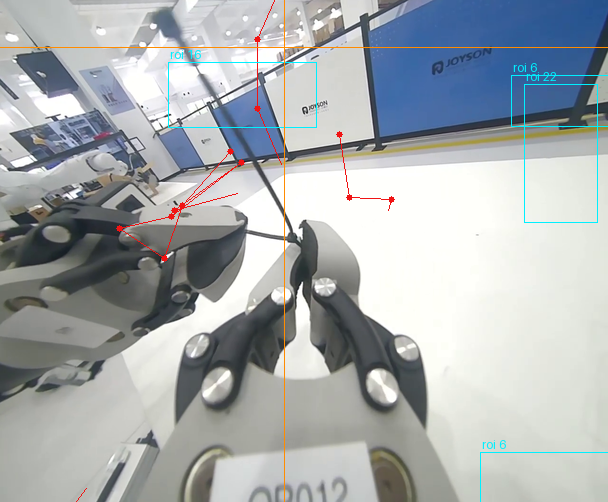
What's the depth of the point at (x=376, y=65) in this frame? 1.91 m
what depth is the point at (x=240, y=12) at 4.48 m
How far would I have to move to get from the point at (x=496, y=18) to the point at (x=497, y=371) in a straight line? 2.30 m
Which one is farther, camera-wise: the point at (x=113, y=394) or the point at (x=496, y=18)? the point at (x=496, y=18)
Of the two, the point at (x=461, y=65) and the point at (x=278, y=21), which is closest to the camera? the point at (x=461, y=65)
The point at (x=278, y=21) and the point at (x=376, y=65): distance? 4.43 m
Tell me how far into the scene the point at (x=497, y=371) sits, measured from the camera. 0.16 m
